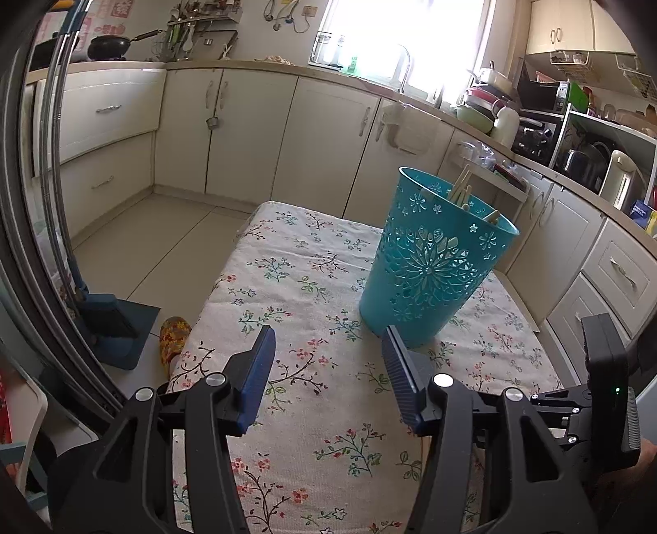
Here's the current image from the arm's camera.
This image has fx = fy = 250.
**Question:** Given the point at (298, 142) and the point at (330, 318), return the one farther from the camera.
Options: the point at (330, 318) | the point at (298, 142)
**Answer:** the point at (298, 142)

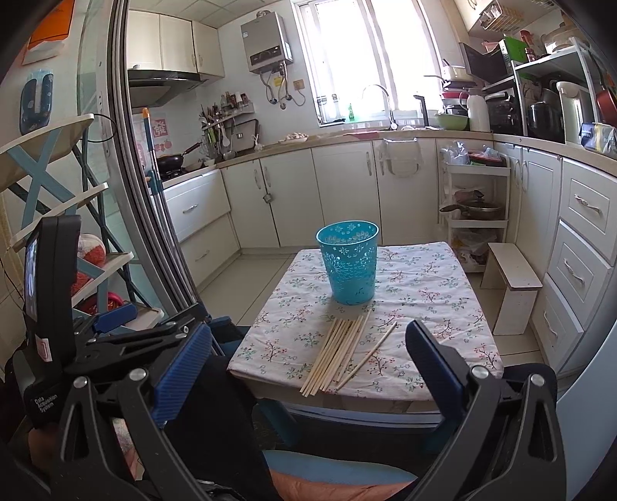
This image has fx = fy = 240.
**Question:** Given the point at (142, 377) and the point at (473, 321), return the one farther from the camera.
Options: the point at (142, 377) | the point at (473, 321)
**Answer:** the point at (473, 321)

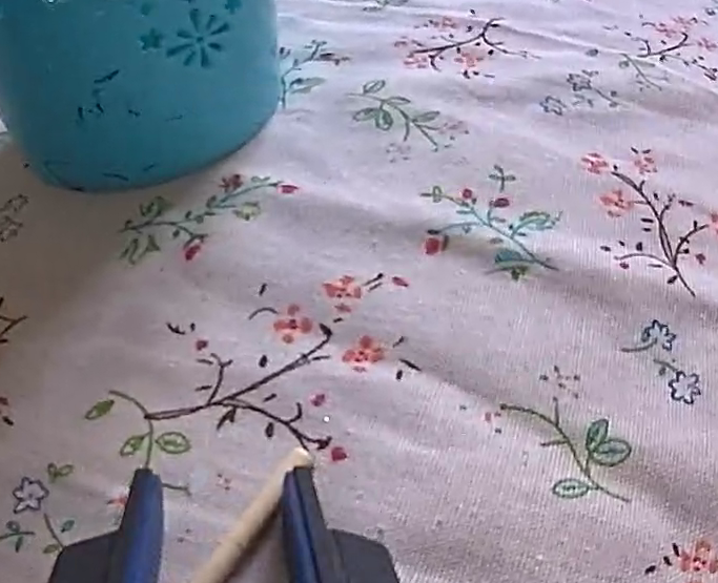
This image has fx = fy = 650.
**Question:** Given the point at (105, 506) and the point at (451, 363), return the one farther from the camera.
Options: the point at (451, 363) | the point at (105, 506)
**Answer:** the point at (451, 363)

